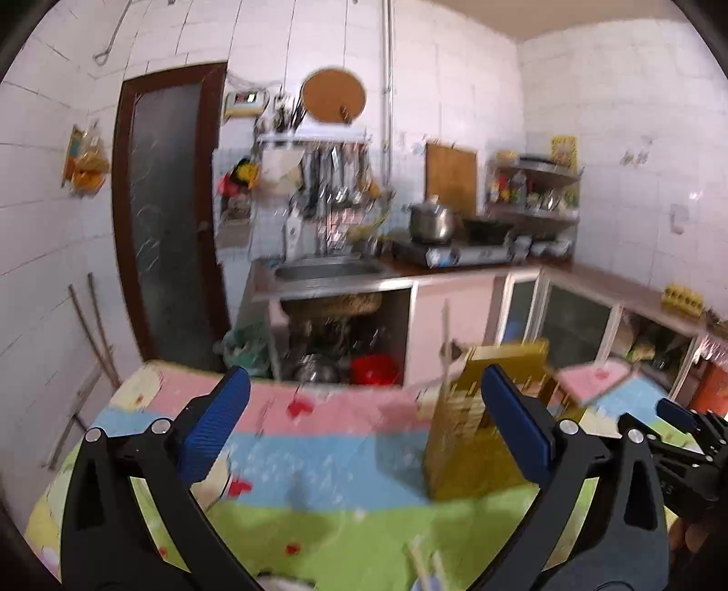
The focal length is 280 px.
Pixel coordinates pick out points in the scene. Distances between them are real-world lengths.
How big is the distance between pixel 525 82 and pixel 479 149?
100.6cm

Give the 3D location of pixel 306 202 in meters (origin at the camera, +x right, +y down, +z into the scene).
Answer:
(-0.292, -0.445, 1.367)

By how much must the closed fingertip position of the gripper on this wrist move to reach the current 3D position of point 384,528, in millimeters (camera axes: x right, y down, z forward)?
(22, 213, 82)

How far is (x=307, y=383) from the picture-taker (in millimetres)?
1232

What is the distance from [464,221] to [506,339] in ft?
2.428

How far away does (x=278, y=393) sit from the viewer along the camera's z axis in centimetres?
41.8

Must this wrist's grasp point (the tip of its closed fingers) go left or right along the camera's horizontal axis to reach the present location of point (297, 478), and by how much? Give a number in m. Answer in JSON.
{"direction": "left", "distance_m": 0.078}

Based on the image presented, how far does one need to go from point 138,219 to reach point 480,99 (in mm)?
2367

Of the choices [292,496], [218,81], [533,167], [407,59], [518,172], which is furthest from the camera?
[518,172]

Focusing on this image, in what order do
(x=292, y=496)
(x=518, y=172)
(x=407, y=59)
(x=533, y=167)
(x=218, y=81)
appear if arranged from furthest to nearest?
(x=518, y=172)
(x=533, y=167)
(x=407, y=59)
(x=218, y=81)
(x=292, y=496)

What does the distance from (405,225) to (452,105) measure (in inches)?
36.68

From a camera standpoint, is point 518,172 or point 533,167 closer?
point 533,167

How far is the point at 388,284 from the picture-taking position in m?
1.065

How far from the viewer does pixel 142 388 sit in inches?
14.23

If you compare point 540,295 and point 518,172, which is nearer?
point 540,295

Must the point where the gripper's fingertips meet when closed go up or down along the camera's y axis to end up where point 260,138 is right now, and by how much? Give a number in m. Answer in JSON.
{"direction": "up", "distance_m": 0.755}

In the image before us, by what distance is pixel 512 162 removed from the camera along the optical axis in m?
1.616

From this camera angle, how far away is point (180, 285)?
131.2 centimetres

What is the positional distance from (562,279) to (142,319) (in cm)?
240.3

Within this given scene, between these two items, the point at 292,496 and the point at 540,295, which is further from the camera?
the point at 540,295

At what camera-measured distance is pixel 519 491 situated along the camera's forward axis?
23.5 centimetres

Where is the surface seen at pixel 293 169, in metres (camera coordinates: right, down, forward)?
(-0.332, -0.568, 1.218)

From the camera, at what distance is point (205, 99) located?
3.407ft

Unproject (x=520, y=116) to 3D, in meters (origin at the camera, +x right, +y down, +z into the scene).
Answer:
(1.327, -1.463, 1.772)

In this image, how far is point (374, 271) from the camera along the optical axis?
1.210 meters

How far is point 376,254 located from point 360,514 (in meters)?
1.329

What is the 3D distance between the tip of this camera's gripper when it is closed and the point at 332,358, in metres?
1.259
